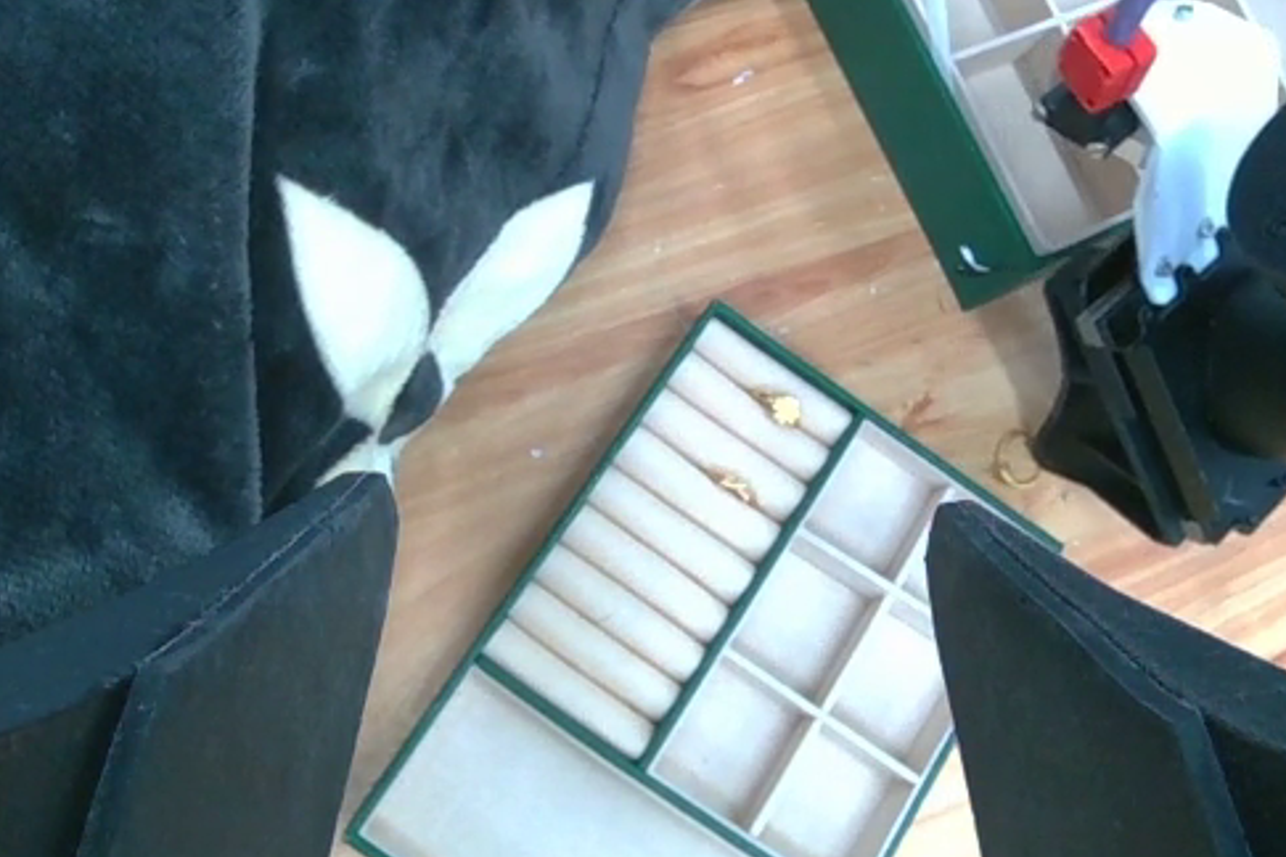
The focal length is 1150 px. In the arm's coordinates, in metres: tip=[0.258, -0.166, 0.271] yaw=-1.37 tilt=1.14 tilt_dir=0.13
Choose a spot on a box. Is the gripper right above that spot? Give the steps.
Box: at (646, 797)
Going straight down, the gripper lands at: (544, 612)
Offset right in the image ≈ 0.039 m
Offset up in the image ≈ -0.060 m
Image right, in the arm's axes = (cos(yaw), sin(yaw)) = (cos(-1.37), sin(-1.37)) = (0.199, -0.980)
Image up, in the arm's axes = (-sin(yaw), cos(yaw)) = (0.980, 0.199)
Move = offset right × image right + offset up × image up = 0.039 × (0.199, -0.980) + (-0.060) × (0.980, 0.199) = (-0.051, -0.050) m
New position = tip + move = (0.258, -0.166) + (-0.051, -0.050) = (0.207, -0.216) m
Length of the move = √((-0.051)² + (-0.050)²) = 0.071 m
Lined up (within 0.02 m)? 0.071 ≥ 0.02, so no
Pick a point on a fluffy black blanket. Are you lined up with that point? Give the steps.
Fluffy black blanket: at (85, 46)
Going straight down, the gripper lands at: (544, 612)
Offset right in the image ≈ -0.102 m
Offset up in the image ≈ 0.092 m
Image right, in the arm's axes = (cos(yaw), sin(yaw)) = (cos(-1.37), sin(-1.37)) = (0.199, -0.980)
Image up, in the arm's axes = (-sin(yaw), cos(yaw)) = (0.980, 0.199)
Move = offset right × image right + offset up × image up = -0.102 × (0.199, -0.980) + 0.092 × (0.980, 0.199) = (0.070, 0.118) m
New position = tip + move = (0.258, -0.166) + (0.070, 0.118) = (0.328, -0.048) m
Length of the move = √(0.070² + 0.118²) = 0.137 m
Lined up (within 0.02 m)? 0.137 ≥ 0.02, so no
